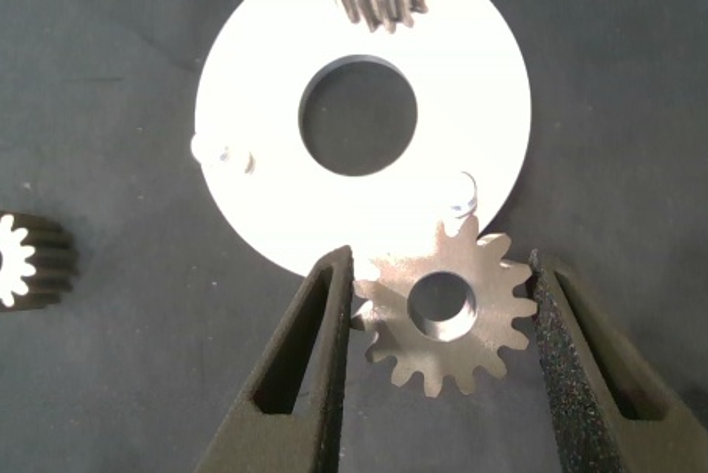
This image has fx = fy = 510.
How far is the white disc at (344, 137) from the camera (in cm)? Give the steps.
True size ≈ 13.5 cm
Endpoints: (197, 137), (527, 137)
Apparent size = 527 - 197 = 330 px
Depth = focal length · true size / apparent size = 510 · 13.5 / 330 = 20.9 cm
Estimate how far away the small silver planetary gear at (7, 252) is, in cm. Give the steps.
True size ≈ 4.1 cm
Endpoints: (0, 311), (13, 212)
Apparent size = √((13 - 0)² + (311 - 212)²) = 100 px
Depth = focal length · true size / apparent size = 510 · 4.1 / 100 = 20.9 cm
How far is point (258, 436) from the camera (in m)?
0.071
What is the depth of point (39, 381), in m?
0.226
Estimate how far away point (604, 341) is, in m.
0.094
